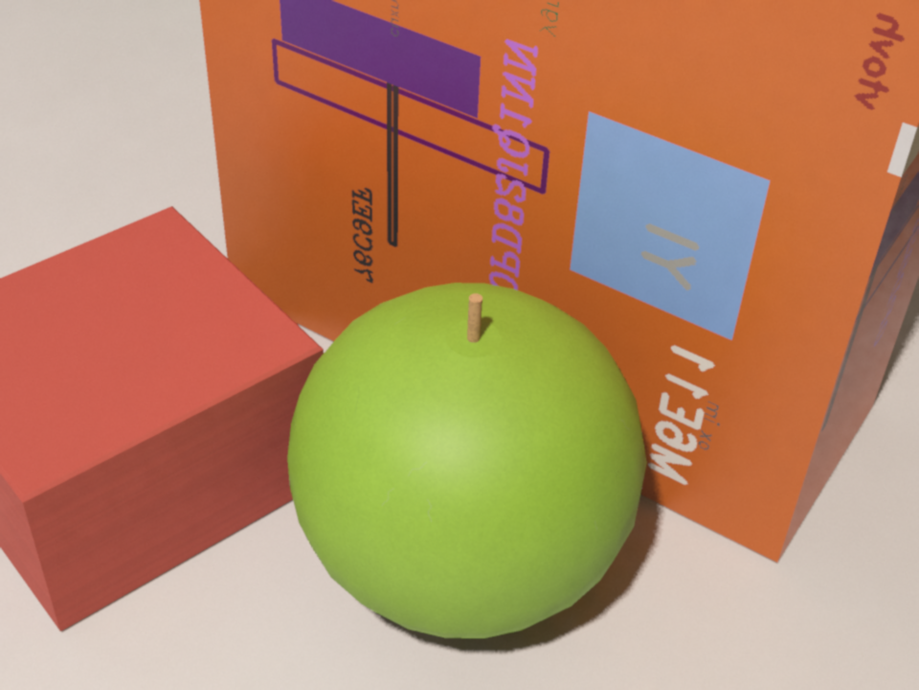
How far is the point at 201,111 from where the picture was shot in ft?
1.401

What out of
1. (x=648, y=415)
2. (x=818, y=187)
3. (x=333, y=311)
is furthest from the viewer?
(x=333, y=311)

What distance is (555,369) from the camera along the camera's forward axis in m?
0.254

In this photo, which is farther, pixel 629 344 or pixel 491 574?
pixel 629 344

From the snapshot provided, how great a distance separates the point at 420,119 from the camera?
28.6 cm

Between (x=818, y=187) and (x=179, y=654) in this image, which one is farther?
(x=179, y=654)

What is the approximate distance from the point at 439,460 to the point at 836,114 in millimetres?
92

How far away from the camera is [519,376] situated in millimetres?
250

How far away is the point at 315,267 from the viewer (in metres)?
0.337

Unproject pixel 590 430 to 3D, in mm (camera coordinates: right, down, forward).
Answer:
(25, 16, 252)

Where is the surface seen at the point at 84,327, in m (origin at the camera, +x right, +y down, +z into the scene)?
(-0.081, -0.004, 0.289)

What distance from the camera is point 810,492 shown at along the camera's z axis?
11.87 inches

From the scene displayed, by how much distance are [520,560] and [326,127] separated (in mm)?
113

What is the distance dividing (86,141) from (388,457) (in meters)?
0.213

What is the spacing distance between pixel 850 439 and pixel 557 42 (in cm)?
13.3

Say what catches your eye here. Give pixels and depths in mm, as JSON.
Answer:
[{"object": "box", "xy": [138, 410], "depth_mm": 271}]

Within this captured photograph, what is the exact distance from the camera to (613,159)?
10.35 inches

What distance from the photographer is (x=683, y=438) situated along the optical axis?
0.297m
